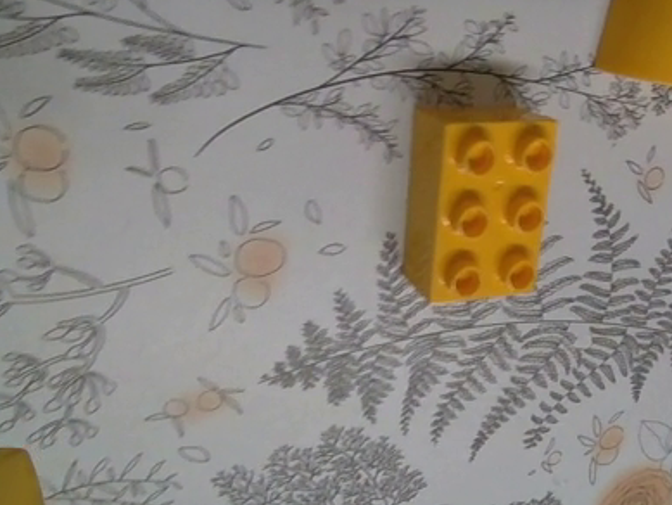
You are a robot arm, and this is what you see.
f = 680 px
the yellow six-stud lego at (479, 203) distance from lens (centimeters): 16.7
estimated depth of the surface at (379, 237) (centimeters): 18.4
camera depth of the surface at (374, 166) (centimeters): 17.6
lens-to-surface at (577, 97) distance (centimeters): 18.7
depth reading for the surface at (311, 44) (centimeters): 15.9
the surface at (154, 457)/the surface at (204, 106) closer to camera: surface at (204, 106)
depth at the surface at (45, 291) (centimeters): 16.2
